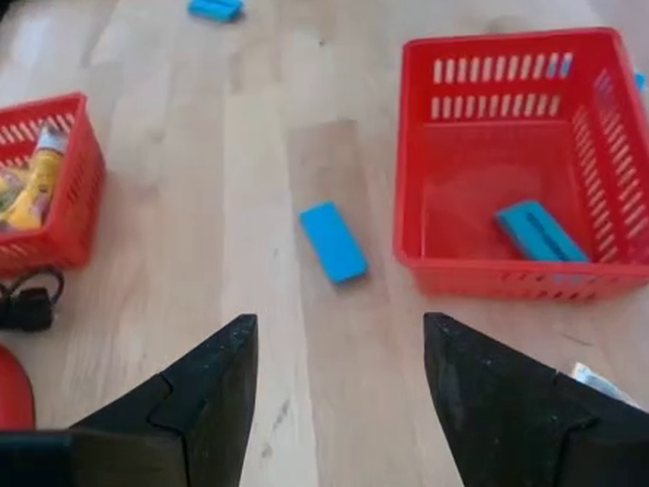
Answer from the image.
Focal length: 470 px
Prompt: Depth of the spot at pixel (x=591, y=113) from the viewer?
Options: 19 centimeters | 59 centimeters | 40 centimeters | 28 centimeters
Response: 28 centimeters

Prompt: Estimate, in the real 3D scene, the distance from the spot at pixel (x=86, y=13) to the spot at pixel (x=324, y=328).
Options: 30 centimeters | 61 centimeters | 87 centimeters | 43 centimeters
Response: 43 centimeters

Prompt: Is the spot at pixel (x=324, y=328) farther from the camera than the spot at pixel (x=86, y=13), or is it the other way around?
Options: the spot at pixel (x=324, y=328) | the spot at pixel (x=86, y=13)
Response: the spot at pixel (x=86, y=13)

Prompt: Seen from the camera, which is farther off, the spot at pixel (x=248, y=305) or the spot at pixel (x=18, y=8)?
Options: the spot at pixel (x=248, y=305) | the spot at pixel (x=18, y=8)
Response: the spot at pixel (x=18, y=8)

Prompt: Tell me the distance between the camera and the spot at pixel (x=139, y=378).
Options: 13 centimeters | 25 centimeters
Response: 25 centimeters

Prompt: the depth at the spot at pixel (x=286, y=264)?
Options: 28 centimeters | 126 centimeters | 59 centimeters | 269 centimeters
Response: 28 centimeters

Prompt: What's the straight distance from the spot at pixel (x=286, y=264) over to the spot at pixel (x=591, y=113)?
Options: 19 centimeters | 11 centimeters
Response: 19 centimeters

